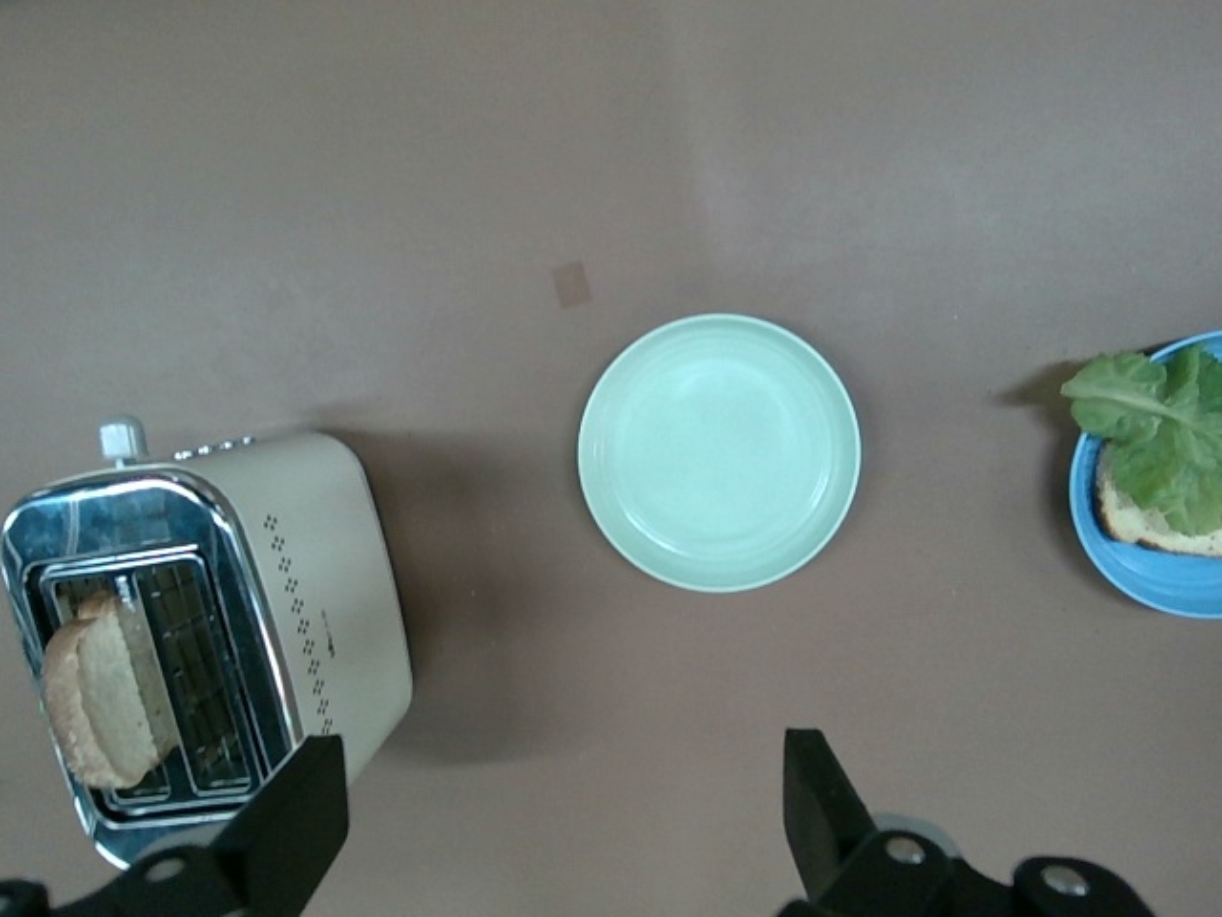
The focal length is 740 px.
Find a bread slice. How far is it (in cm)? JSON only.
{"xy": [104, 686], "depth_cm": 39.6}
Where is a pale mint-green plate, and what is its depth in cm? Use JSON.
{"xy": [718, 440], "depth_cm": 54.3}
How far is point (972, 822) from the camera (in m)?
0.579
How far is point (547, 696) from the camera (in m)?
0.599
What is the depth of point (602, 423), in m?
0.539
